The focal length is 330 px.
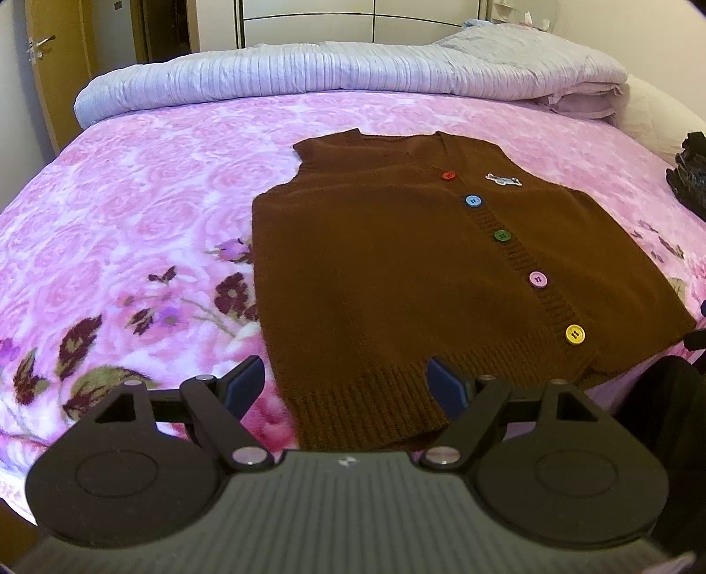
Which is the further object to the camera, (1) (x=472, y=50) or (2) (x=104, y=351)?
(1) (x=472, y=50)

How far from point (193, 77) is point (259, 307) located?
0.754 metres

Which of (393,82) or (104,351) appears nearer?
(104,351)

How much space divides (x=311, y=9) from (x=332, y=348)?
194.8cm

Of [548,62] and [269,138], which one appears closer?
[269,138]

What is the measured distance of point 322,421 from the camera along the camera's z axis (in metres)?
0.166

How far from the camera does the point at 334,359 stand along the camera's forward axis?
0.193 metres

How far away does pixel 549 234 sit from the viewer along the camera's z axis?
30.2 centimetres

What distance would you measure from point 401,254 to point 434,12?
2002 mm

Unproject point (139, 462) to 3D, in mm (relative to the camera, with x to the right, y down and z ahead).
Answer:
(-43, 38, 50)

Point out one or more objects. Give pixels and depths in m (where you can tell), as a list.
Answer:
- brown knitted vest [397, 274]: 0.247 m
- folded lilac quilt [353, 66]: 0.710 m
- wooden door [49, 66]
- pink floral blanket [133, 230]: 0.299 m

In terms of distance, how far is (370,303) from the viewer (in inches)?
8.81

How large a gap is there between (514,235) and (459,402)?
252mm

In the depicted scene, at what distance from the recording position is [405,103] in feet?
2.238

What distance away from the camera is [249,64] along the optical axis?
26.16 inches

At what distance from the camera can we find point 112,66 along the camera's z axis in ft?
5.803

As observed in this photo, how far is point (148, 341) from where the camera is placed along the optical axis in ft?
0.640

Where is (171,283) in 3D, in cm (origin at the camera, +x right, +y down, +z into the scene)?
(-14.5, 0.3, 24.1)
